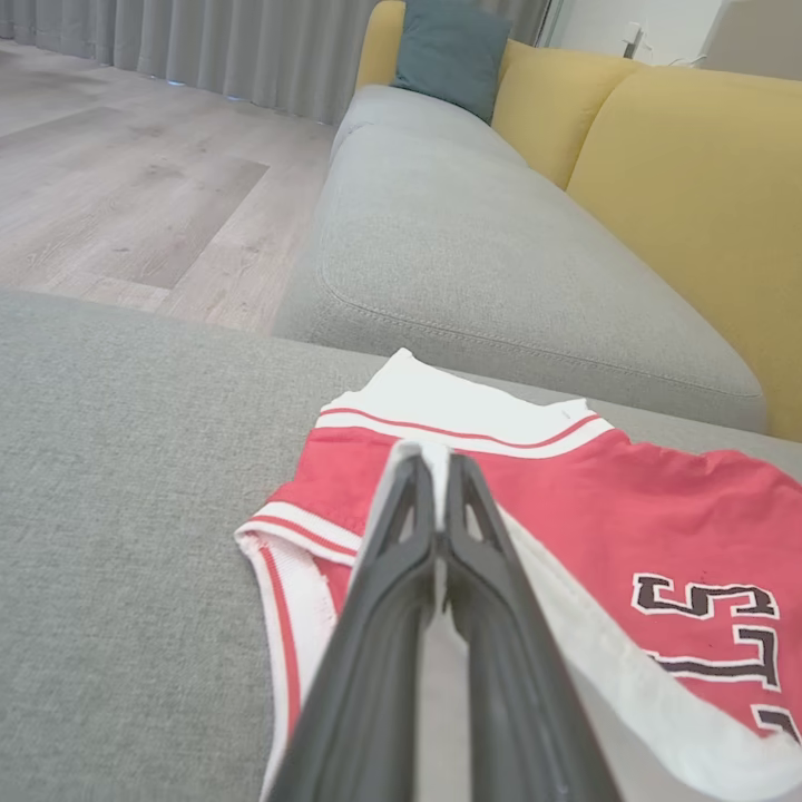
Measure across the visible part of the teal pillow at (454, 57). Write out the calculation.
Actual size ≈ 43.6 cm
Opposite edges: (400, 46), (499, 67)
Apparent size = sqrt((499 - 400)^2 + (67 - 46)^2) = 101 px
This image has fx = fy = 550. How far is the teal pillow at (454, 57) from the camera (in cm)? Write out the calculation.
Depth = focal length * actual size / apparent size = 550 * 43.6 / 101 = 237.4 cm
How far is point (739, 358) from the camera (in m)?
0.680
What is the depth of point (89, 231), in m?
1.232
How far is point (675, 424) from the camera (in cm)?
40.1
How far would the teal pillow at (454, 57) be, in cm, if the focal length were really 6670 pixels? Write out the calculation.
Depth = focal length * actual size / apparent size = 6670 * 43.6 / 101 = 2879.3 cm
